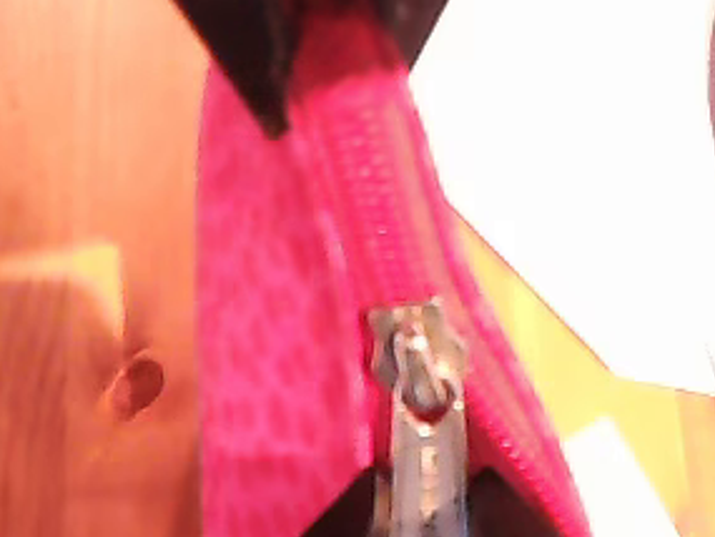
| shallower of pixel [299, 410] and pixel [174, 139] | Pixel [299, 410]. |
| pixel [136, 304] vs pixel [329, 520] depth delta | 19.8cm. |
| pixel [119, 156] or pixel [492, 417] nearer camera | Pixel [492, 417]. |
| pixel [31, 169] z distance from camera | 31.4cm. |
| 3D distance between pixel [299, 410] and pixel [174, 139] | 19.7cm. |
